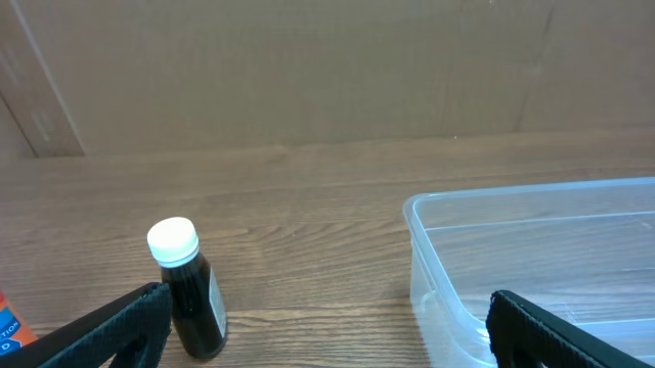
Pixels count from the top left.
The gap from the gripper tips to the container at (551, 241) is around 29.1 centimeters.
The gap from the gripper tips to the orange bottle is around 26.7 centimeters.
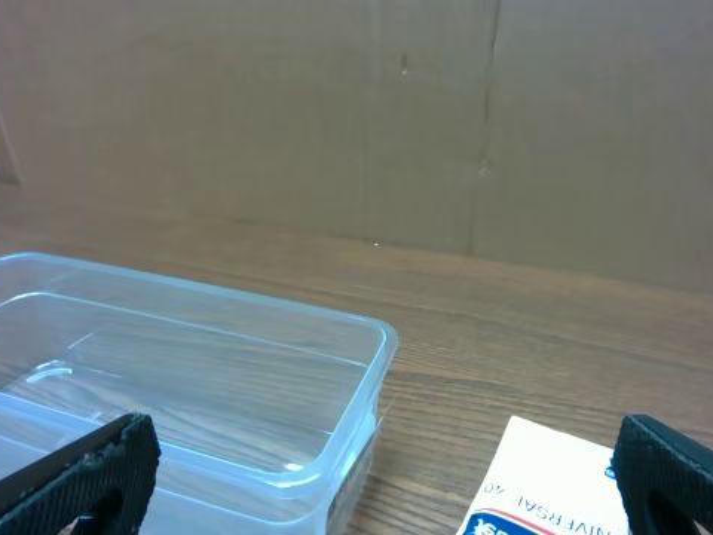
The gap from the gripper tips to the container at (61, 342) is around 41.1 centimeters.
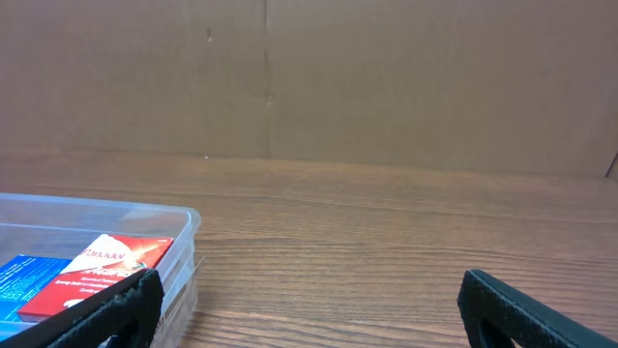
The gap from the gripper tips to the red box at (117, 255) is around 23.3 centimeters.
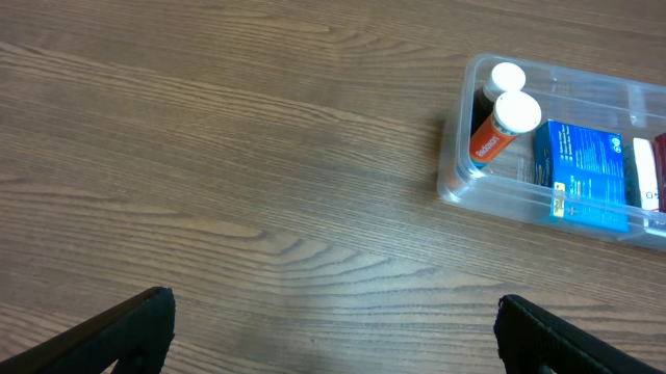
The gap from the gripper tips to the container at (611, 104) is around 38.6 centimeters.
